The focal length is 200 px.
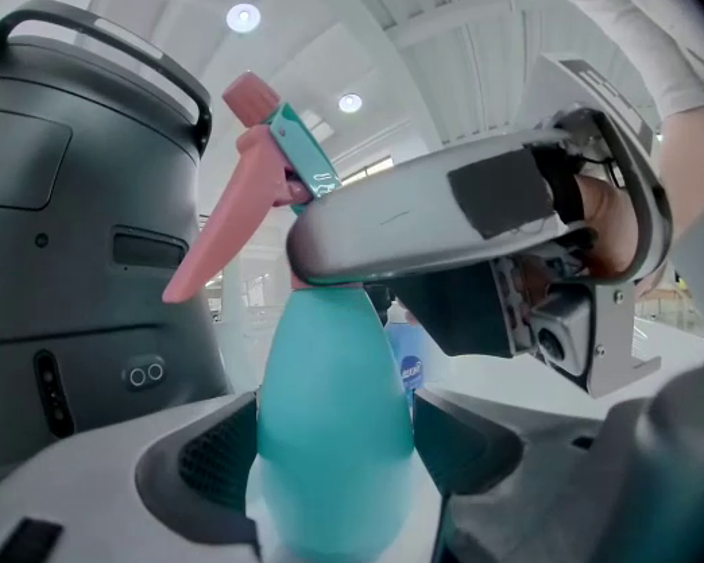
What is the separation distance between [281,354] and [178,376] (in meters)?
0.272

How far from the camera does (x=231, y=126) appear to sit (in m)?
3.879

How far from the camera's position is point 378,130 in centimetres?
437.5

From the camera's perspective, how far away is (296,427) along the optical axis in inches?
2.29

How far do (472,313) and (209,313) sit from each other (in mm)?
391

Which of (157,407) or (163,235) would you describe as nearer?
(157,407)

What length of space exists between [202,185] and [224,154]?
1.039 m

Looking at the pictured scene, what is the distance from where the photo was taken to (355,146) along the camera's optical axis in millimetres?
4644

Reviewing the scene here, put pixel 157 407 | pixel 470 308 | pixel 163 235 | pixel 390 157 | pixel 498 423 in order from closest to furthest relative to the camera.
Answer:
pixel 498 423 → pixel 470 308 → pixel 157 407 → pixel 163 235 → pixel 390 157

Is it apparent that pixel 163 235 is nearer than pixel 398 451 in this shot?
No

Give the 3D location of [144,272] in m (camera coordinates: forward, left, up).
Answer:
(0.188, 0.266, 0.017)

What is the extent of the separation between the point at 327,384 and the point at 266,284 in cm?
50.3

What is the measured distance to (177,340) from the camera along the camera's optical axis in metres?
0.220

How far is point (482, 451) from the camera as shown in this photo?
0.041 metres

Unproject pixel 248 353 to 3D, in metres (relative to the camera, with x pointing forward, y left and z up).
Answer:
(0.445, 0.253, -0.176)

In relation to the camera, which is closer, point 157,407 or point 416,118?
point 157,407

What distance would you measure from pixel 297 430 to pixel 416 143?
216.98 inches

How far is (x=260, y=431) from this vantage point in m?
0.063

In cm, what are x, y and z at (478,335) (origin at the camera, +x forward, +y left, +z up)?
(11.1, -7.6, -3.1)

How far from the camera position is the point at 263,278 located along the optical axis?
50.7 cm

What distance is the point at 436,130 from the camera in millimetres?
2048

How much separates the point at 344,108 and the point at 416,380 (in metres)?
5.527

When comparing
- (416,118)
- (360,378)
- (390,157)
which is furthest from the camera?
(390,157)
